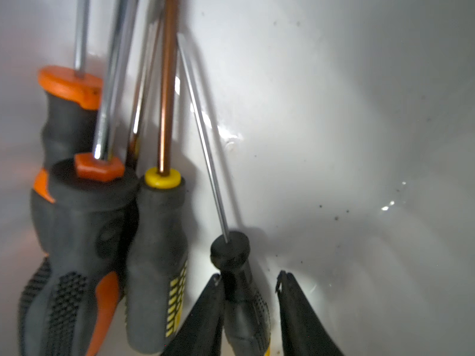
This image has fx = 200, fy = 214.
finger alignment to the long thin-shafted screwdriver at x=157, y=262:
Left by 3.9cm, up by 1.9cm.
